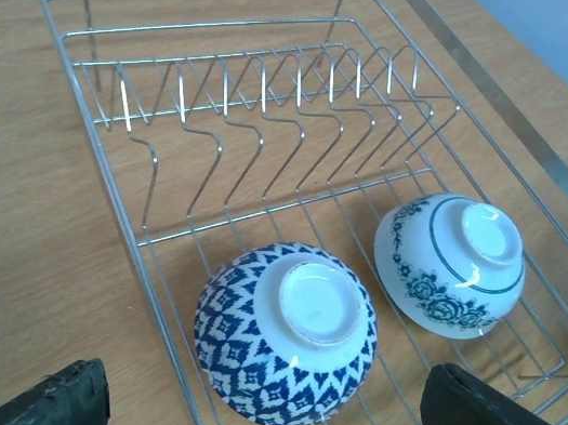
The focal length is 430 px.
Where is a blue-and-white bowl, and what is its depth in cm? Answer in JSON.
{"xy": [285, 315], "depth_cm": 21.8}
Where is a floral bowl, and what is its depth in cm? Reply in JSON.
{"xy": [446, 249], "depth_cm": 28.6}
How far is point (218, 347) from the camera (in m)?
0.233
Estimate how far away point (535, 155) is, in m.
0.319
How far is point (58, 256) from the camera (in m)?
0.285
